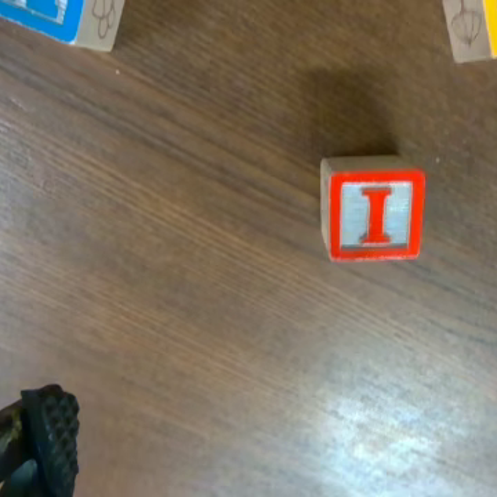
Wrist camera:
Tapping the cube at (496,26) on its left side as the camera sees it: will that move the cube at (496,26) away from the block at (370,185)?

yes

After releasing the cube at (496,26), which way in the camera image should the wrist move to get to the block at (370,185), left or right?

left

When handing tools across in bottom-to-top image order, which of the block at (370,185) or the cube at (496,26) passes over first?

the block

